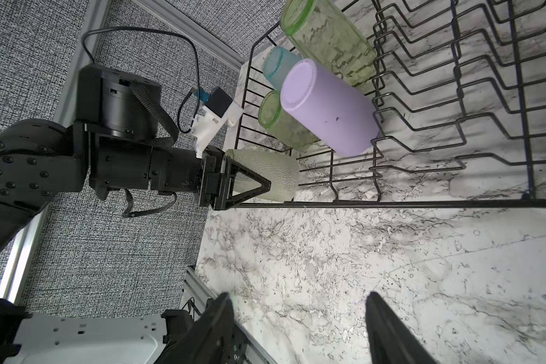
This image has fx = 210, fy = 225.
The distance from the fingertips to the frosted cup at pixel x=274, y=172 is 264 millimetres.
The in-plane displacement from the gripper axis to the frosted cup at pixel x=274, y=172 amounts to 31 millimetres left and 54 millimetres down.
